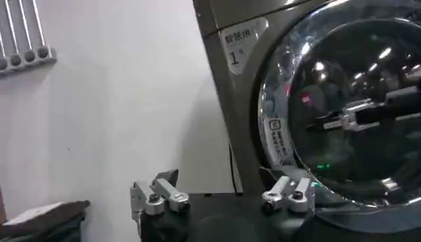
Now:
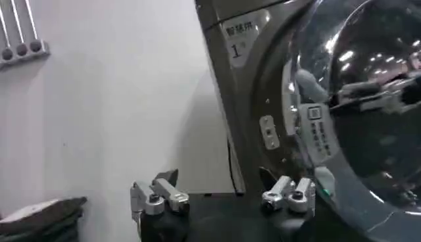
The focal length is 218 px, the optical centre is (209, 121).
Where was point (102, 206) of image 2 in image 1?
[104, 209]
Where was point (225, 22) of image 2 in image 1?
[223, 30]
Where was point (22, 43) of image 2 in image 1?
[30, 49]
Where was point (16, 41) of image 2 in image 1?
[24, 47]
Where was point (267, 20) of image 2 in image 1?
[265, 27]
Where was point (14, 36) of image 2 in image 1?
[23, 43]
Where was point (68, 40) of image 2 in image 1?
[74, 46]
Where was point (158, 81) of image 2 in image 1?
[160, 86]
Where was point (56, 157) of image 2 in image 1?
[60, 160]
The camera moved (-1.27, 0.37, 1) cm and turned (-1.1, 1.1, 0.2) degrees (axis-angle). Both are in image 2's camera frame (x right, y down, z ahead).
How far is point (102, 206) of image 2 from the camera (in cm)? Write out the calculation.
In image 1: (104, 209)
Lens distortion: small
Without the rotation = (104, 209) rotated by (1.1, -1.1, -0.2) degrees = (100, 205)
Disparity in x = 100 - 102 = -2 px, too small to triangulate
Estimated depth ≈ 115.2 cm
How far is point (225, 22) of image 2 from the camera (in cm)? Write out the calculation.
In image 1: (223, 30)
Lens distortion: small
Without the rotation = (223, 30) rotated by (1.1, -1.1, -0.2) degrees = (219, 25)
Disparity in x = 219 - 225 = -6 px, too small to triangulate
Estimated depth ≈ 53.1 cm
